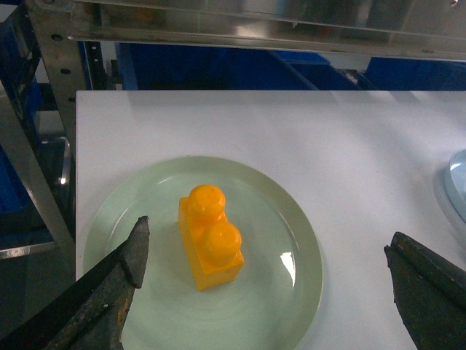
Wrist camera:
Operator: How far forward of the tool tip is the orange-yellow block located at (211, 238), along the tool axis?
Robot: 6.9 centimeters
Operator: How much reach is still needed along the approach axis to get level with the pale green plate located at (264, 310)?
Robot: 6.7 centimeters
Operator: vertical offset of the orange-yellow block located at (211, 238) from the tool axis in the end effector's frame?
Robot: 5.8 centimeters down
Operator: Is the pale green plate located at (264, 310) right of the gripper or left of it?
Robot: Right
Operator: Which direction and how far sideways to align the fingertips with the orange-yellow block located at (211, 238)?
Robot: 2.6 centimeters left
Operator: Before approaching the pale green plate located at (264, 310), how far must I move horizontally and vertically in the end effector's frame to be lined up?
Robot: 1.1 centimeters right and 12.9 centimeters down
